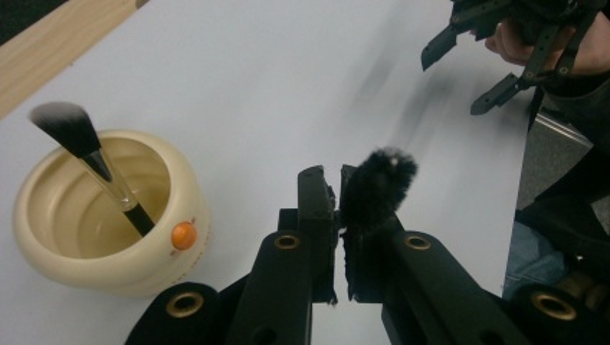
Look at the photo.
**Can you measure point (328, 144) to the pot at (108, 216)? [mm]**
218 millimetres

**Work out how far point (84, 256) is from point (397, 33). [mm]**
442 millimetres

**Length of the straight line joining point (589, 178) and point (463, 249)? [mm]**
340 millimetres

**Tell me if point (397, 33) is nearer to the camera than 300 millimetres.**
No

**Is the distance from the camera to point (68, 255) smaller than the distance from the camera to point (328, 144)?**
Yes

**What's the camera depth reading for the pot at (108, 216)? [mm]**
262 millimetres

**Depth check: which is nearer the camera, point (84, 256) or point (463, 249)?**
Point (84, 256)

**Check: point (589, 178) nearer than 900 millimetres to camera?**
Yes

